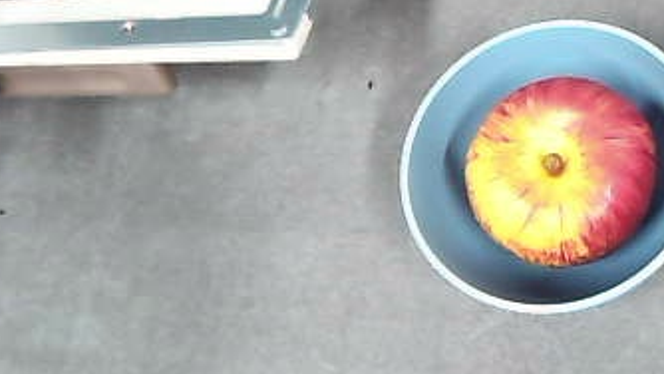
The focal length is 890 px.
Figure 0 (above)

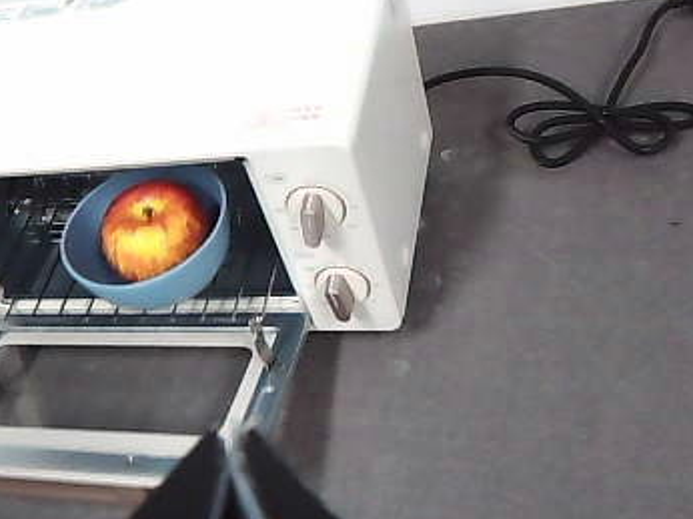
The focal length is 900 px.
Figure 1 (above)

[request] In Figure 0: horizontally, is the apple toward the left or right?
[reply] right
